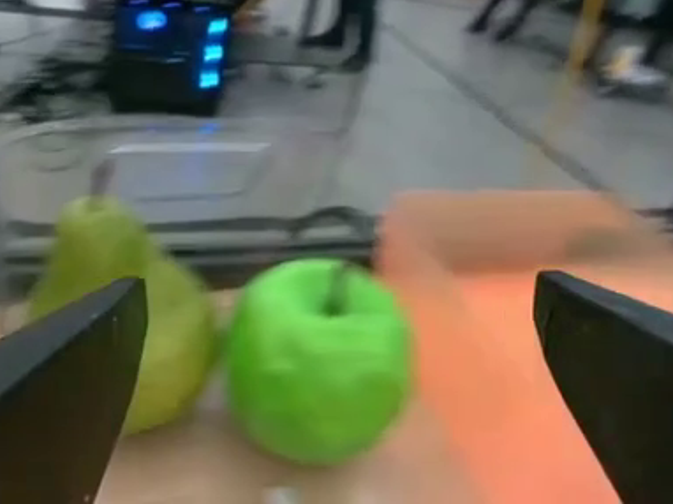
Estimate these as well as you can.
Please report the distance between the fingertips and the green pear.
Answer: Looks like 4.0 cm.
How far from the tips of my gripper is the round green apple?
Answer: Something like 10.5 cm.
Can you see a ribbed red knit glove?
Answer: No.
